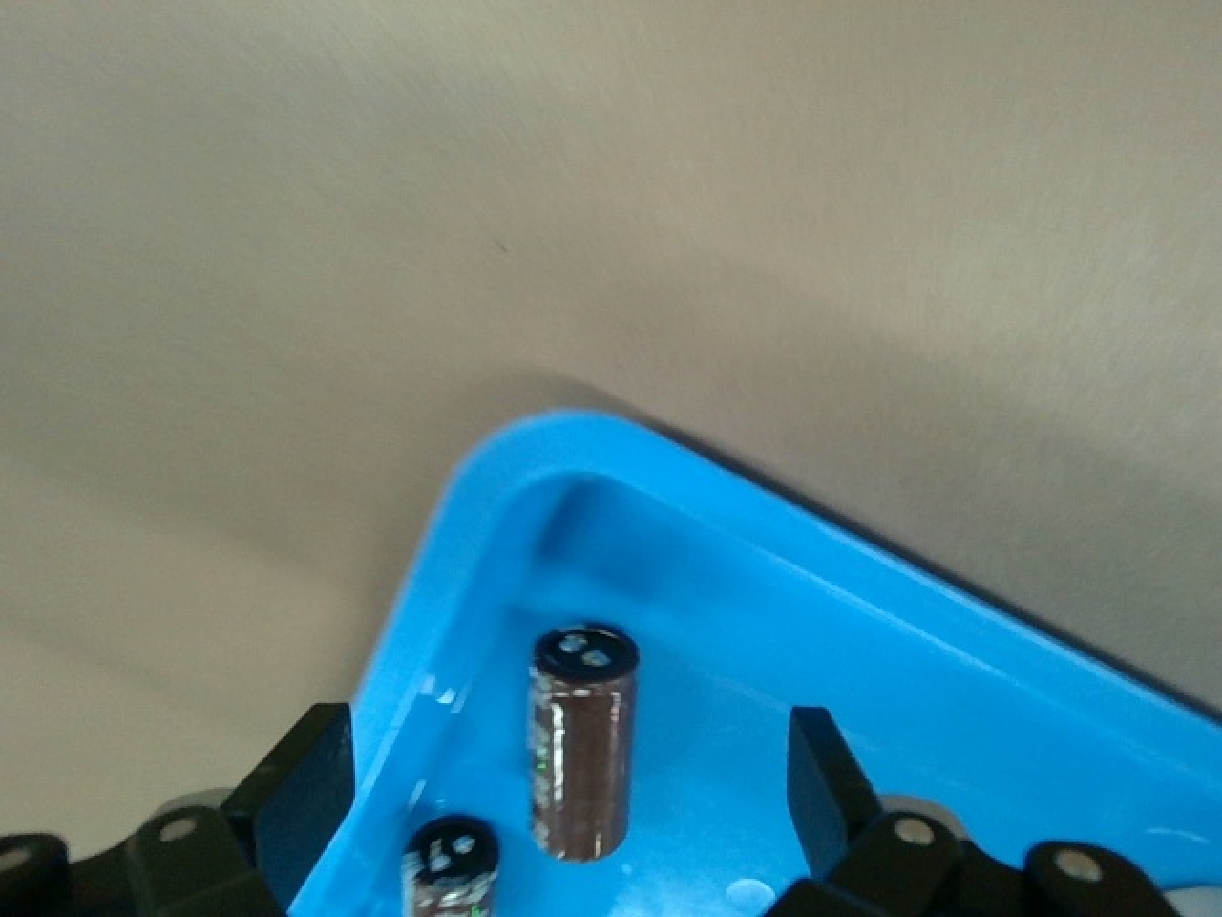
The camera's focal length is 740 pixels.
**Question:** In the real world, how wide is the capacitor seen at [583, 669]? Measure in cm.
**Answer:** About 2.7 cm across.

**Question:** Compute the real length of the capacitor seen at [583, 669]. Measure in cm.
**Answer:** It measures roughly 6.6 cm.

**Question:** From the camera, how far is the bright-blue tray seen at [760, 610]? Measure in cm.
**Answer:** 20.7 cm from the camera.

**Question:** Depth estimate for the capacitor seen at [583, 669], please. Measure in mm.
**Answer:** Roughly 196 mm from the viewpoint.

